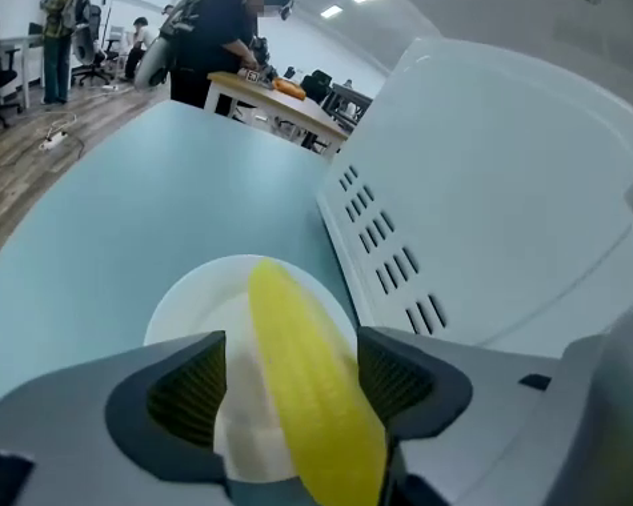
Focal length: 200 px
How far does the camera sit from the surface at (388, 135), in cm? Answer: 17.0 centimeters.
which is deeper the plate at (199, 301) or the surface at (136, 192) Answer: The surface at (136, 192).
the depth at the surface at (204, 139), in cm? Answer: 25.3 centimeters.
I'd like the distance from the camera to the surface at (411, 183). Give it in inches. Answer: 5.8 inches.
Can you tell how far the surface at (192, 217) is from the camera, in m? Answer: 0.162 meters.
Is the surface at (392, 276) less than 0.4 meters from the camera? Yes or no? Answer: Yes.
